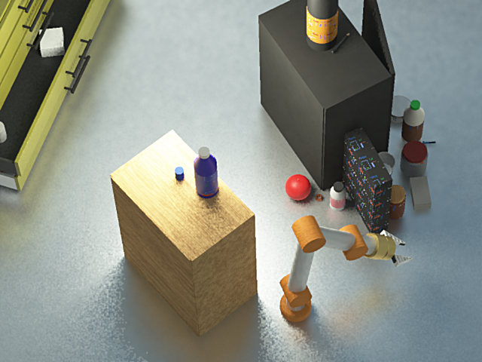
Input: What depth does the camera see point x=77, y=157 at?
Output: 5.29m
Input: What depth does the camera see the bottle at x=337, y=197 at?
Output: 5.11m
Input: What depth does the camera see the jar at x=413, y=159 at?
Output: 5.14m
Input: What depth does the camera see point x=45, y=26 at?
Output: 5.24m
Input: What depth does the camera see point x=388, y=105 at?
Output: 5.00m
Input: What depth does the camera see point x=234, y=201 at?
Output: 4.65m
